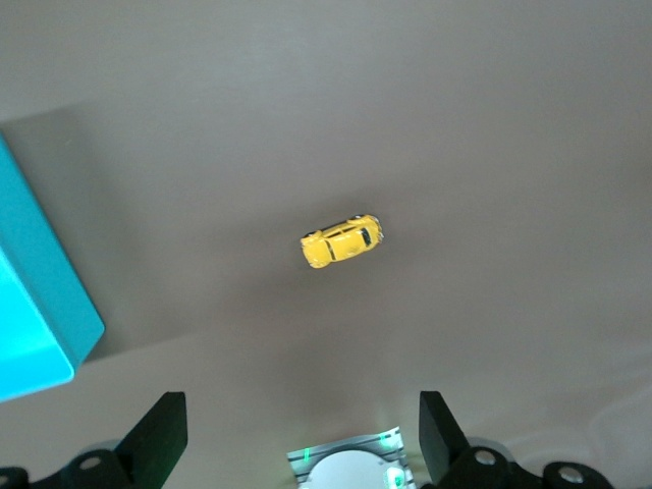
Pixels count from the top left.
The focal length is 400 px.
(1) Which side edge of the image, right or left, would the teal bin at <51, 323> reach if pushed sideways along the longest route out?
Solution: right
(2) If the yellow car is the target, is a leftward correction in the camera view the wrong move?
Solution: yes
